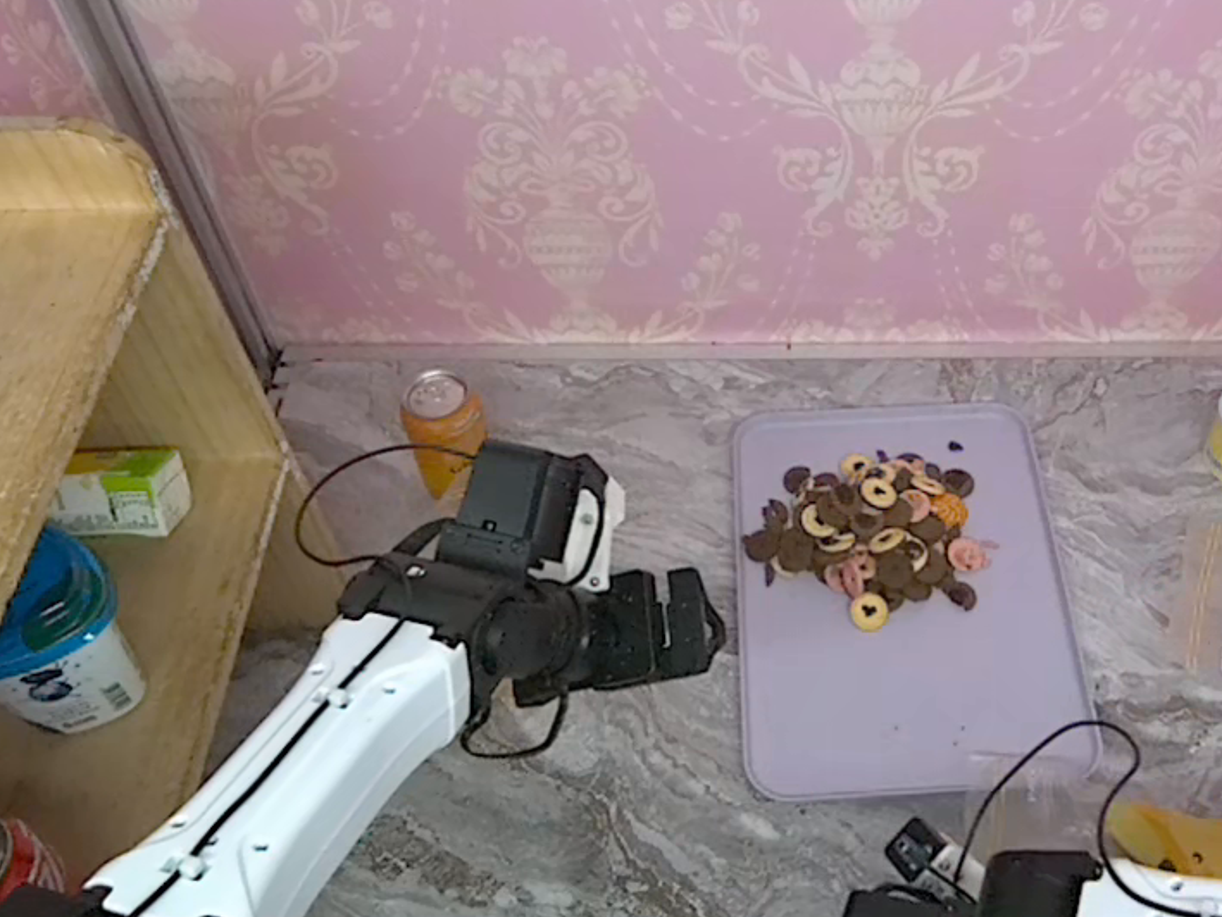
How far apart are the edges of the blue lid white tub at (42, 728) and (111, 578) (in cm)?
10.2
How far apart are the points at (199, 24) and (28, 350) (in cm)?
46.9
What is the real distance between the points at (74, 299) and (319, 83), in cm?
44.3
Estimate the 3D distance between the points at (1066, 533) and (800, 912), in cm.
39.7
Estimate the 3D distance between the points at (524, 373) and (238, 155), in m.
0.308
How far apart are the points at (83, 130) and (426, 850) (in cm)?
52.7
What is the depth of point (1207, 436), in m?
1.141
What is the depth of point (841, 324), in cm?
125.1
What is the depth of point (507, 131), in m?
1.079
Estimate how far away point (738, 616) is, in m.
1.029
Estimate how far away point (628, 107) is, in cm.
105.5
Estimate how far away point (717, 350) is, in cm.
125.3
